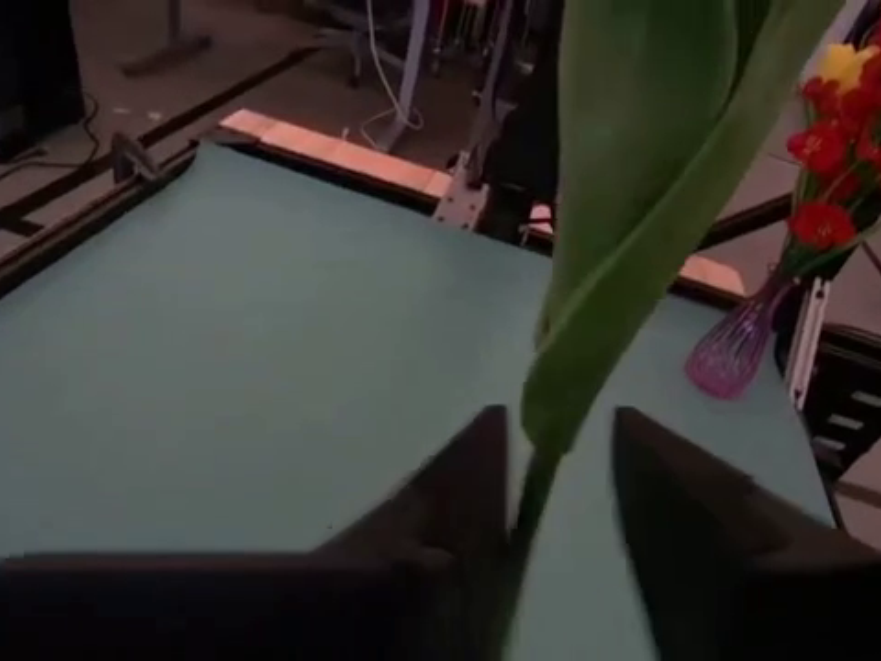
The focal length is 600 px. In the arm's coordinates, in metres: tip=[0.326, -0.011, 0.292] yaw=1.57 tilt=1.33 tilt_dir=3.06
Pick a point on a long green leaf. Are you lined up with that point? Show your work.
Long green leaf: pixel (646, 168)
Spot straight below the gripper: (567, 439)
Offset right in the picture: about -0.007 m (measured parallel to the ground, though from here the point appears right of the landing spot)
Offset up in the picture: about 0.001 m
Picture right, in the arm's axes = (cos(yaw), sin(yaw)) = (cos(1.57), sin(1.57)) = (0.001, 1.000)
Picture up, in the arm's axes = (-sin(yaw), cos(yaw)) = (-1.000, 0.001)
Move = offset right * picture right + offset up * picture up = -0.007 * (0.001, 1.000) + 0.001 * (-1.000, 0.001) = (-0.001, -0.007) m
Goal = tip + move = (0.326, -0.011) + (-0.001, -0.007) = (0.325, -0.018) m
Length of the move = sqrt((-0.001)^2 + (-0.007)^2) = 0.007 m
Lined up (within 0.02 m)? 0.007 < 0.02, so yes
